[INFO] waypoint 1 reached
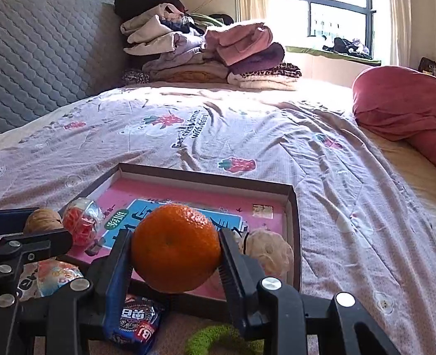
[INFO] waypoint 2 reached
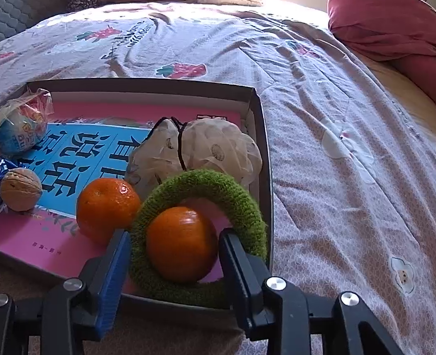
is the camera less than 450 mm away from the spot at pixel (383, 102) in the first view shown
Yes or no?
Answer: No.
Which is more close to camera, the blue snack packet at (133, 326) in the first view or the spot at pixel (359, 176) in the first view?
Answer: The blue snack packet at (133, 326) in the first view is closer to the camera.
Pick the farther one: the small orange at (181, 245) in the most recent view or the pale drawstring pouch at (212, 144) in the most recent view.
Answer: Farther: the pale drawstring pouch
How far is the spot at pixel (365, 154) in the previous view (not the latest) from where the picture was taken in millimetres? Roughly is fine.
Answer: I'd estimate 541 mm.
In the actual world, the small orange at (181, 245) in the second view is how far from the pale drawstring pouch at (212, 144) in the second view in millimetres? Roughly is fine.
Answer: ~60 mm
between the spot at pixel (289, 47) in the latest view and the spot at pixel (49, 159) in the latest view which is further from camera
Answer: The spot at pixel (289, 47) in the latest view is farther.
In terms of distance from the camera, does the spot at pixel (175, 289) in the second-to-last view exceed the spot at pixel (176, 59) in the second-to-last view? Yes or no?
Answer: No.
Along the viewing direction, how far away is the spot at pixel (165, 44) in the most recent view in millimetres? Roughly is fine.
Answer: It's 426 mm away.
